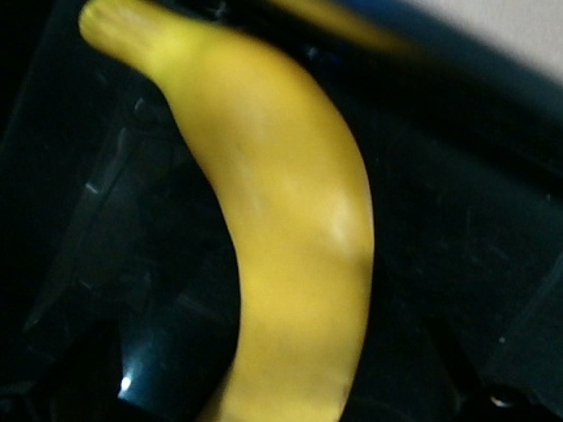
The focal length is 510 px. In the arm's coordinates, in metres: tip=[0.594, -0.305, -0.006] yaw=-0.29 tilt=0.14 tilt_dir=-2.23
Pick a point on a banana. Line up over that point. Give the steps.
Banana: at (272, 147)
Spot straight below the gripper: (273, 328)
Error right in the picture ≈ 0.006 m
Error up in the picture ≈ 0.070 m
Picture right, in the arm's axes = (cos(yaw), sin(yaw)) = (cos(-0.29), sin(-0.29)) = (0.958, -0.286)
Picture up, in the arm's axes = (-sin(yaw), cos(yaw)) = (0.286, 0.958)
Move = error right × picture right + error up × picture up = 0.006 × (0.958, -0.286) + 0.070 × (0.286, 0.958) = (0.026, 0.065) m
Target = tip + move = (0.594, -0.305) + (0.026, 0.065) = (0.620, -0.240) m
Distance to move = √(0.026² + 0.065²) = 0.070 m
Lined up before moving (within 0.02 m)? 0.070 ≥ 0.02, so no
